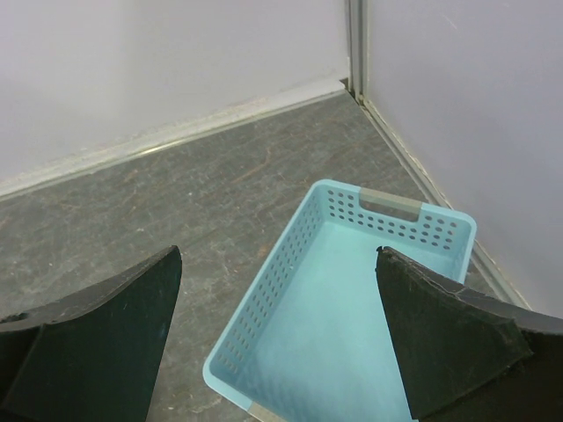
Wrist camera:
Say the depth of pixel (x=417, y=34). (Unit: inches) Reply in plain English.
19.5 in from the camera.
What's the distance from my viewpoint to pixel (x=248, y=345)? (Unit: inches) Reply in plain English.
Its depth is about 16.3 in.
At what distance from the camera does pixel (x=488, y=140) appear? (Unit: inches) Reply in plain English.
The depth is 16.3 in.
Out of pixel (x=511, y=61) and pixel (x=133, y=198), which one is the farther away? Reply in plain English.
Pixel (x=133, y=198), by depth.
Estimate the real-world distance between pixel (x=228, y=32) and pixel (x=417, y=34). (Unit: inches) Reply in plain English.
Somewhere around 13.7 in.
